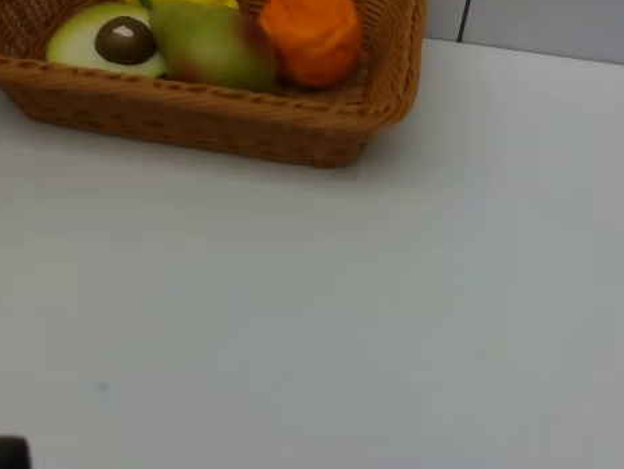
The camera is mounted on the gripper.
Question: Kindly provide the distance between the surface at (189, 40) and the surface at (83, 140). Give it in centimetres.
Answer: 10.6 centimetres

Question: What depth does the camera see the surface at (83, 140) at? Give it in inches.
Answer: 22.1 inches

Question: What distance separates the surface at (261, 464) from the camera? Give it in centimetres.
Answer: 39.9 centimetres

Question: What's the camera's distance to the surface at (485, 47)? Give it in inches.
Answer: 26.5 inches

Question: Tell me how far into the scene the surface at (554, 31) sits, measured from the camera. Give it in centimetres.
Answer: 65.6 centimetres

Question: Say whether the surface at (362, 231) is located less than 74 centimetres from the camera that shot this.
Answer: Yes

